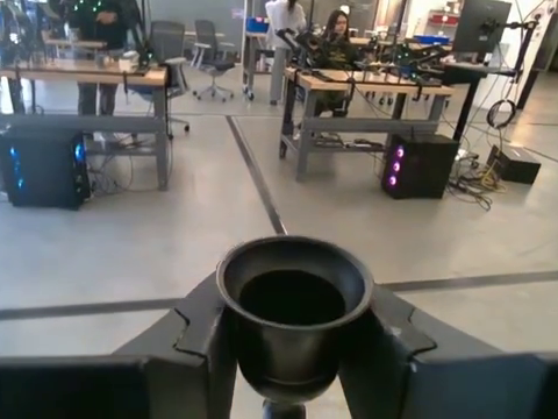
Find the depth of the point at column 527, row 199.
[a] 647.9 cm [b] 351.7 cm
b
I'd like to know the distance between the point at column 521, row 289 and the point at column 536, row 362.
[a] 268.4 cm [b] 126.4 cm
a
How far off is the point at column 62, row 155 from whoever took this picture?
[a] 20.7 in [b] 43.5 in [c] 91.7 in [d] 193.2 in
c
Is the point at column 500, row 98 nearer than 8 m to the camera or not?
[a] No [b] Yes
b
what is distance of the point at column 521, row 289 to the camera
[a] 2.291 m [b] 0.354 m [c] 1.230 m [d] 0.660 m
a
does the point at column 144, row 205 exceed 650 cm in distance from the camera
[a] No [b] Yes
a
